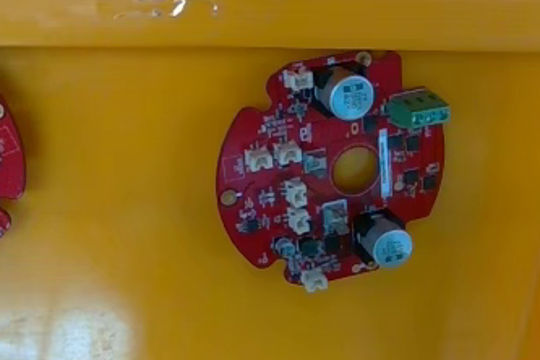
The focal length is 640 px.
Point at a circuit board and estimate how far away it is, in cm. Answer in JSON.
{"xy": [273, 185], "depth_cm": 23.5}
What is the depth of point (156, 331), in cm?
27.2
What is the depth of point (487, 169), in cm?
25.1
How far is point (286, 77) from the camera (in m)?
0.22
